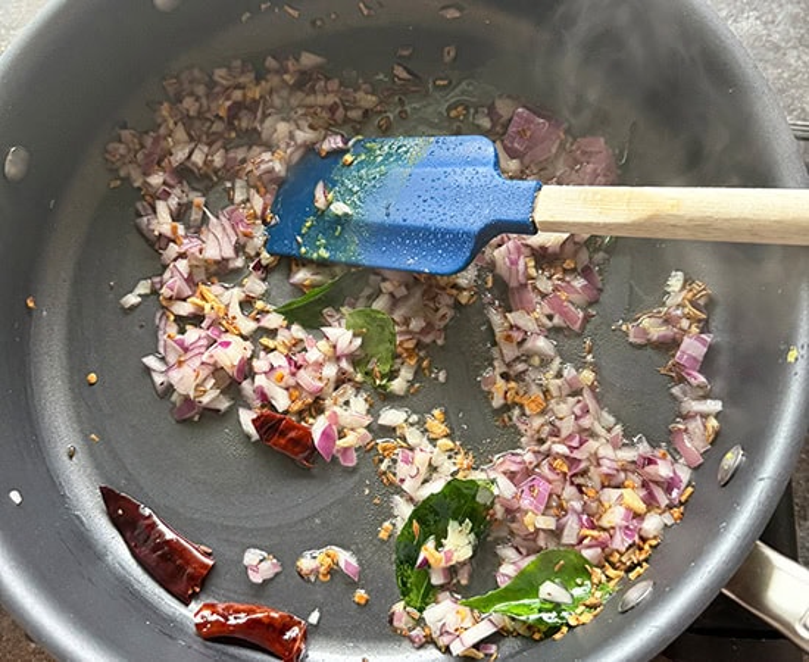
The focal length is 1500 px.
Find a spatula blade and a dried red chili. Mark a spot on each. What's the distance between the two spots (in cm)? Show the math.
Spatula blade: pixel (400, 203), depth ≈ 52.4 cm
Dried red chili: pixel (158, 546), depth ≈ 52.6 cm
Gap across the image ≈ 14.7 cm
Depth gap = 52.6 - 52.4 = 0.2 cm
Straight-line distance = √(gap across the image² + depth gap²) = √(14.7² + 0.2²) = 14.7 cm
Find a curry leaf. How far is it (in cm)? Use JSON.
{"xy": [530, 586], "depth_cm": 50.7}
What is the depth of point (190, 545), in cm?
52.7
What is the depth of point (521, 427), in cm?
53.4
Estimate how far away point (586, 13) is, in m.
0.532
